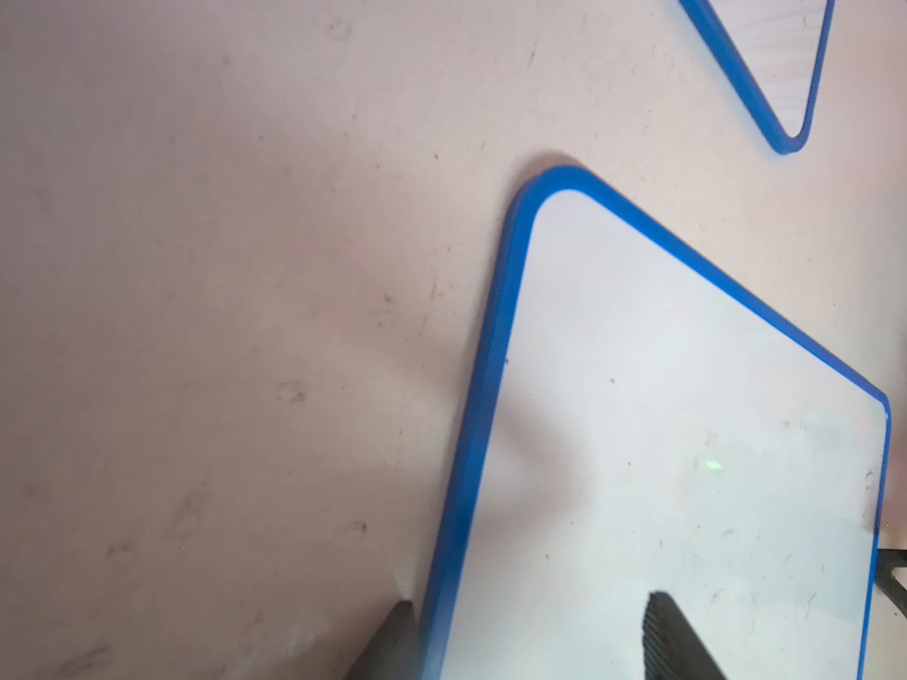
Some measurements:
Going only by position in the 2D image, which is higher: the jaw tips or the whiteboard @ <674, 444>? the whiteboard @ <674, 444>
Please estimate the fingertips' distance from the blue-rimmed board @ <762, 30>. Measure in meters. approx 0.22 m
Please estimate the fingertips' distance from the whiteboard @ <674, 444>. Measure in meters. approx 0.08 m
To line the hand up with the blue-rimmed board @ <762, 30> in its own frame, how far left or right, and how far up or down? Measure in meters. 0.10 m right, 0.13 m up
